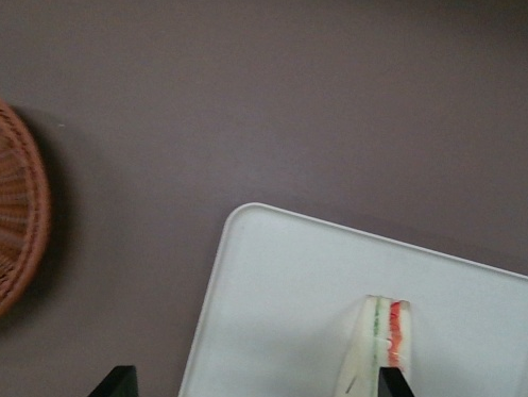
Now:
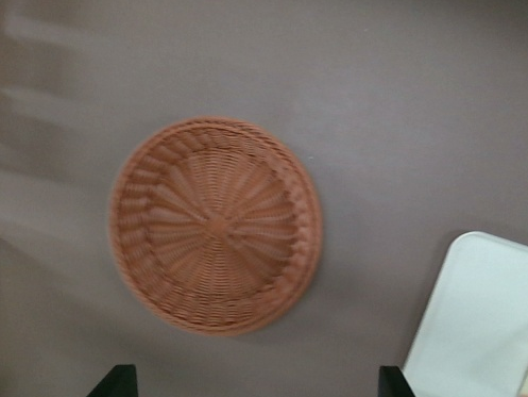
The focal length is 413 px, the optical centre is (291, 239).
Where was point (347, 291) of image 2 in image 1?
[110, 287]
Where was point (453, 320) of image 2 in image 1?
[241, 319]
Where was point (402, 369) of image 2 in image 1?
[183, 389]
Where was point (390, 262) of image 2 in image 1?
[160, 248]
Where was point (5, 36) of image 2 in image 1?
out of view
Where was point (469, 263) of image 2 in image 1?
[254, 244]
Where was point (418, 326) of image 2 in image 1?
[199, 328]
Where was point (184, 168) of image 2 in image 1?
out of view
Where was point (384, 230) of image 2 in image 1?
[151, 208]
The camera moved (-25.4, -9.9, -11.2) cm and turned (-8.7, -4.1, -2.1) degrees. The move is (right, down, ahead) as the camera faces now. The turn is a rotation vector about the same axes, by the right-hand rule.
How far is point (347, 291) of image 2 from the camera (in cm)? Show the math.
Match in image 1: (110, 287)
Lens distortion: small
Corrected for the turn = (110, 287) rotated by (8.7, 4.1, 2.1) degrees = (145, 218)
Parallax in x = 145 - 347 = -202 px
Pixels from centre = 145 - 291 = -146 px
Depth = (focal length * move right - pixels from centre * move ahead) / parallax = (413 * (-25.4) - (-146) * (-11.2)) / (-202) = (-10490.2 - 1635.2) / (-202) = -12125.4 / (-202) = 60.0 cm
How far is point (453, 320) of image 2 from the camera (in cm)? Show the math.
Match in image 1: (241, 319)
Lens distortion: small
Corrected for the turn = (241, 319) rotated by (8.7, 4.1, 2.1) degrees = (270, 254)
Parallax in x = 270 - 453 = -183 px
Pixels from centre = 270 - 291 = -21 px
Depth = (focal length * move right - pixels from centre * move ahead) / parallax = (413 * (-25.4) - (-21) * (-11.2)) / (-183) = (-10490.2 - 235.2) / (-183) = -10725.4 / (-183) = 58.6 cm
